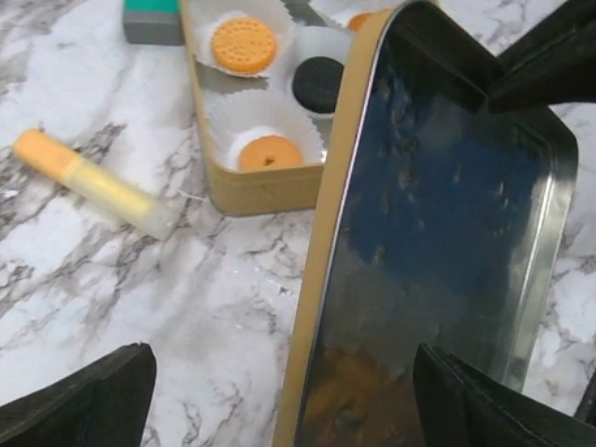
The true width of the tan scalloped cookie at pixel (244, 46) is 4.7 centimetres.
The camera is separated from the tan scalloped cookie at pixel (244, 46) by 37.9 centimetres.
